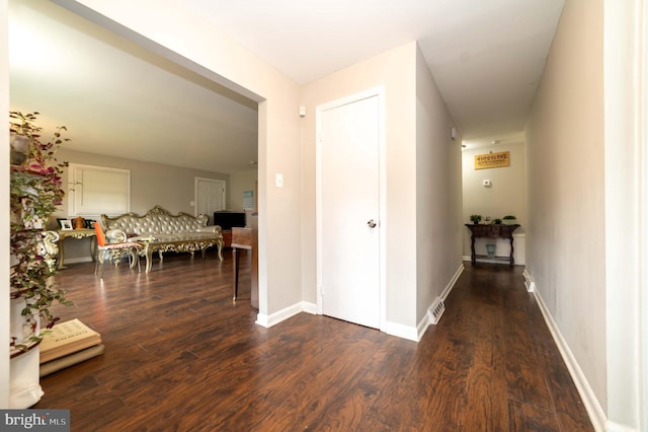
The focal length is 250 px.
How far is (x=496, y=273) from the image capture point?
13.6 feet

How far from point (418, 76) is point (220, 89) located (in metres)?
2.12

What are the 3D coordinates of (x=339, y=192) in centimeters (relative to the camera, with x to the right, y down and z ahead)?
(15, -23, 234)

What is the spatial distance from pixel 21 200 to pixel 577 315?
314cm

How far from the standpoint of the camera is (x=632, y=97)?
103 centimetres

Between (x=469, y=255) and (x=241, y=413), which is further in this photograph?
(x=469, y=255)

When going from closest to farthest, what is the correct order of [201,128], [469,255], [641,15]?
1. [641,15]
2. [201,128]
3. [469,255]

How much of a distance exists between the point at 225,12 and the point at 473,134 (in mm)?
4388

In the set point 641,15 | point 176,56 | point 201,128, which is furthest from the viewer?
point 201,128

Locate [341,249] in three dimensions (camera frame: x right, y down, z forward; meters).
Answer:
(0.17, 0.32, 2.34)

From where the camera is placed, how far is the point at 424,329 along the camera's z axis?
2.12 metres

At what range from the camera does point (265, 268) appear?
87.8 inches

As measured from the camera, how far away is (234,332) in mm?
2104

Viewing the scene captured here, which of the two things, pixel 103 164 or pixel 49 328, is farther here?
pixel 103 164

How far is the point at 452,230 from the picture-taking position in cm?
364

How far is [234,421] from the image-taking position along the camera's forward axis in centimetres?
118

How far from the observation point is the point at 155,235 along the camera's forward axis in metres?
5.67

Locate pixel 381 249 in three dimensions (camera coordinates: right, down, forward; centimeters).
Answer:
(49, 29, 212)

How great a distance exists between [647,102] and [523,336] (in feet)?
5.89

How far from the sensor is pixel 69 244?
521 cm

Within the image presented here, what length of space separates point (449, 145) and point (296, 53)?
2410 mm

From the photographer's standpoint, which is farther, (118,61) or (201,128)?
(201,128)

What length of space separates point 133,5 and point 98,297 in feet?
10.3
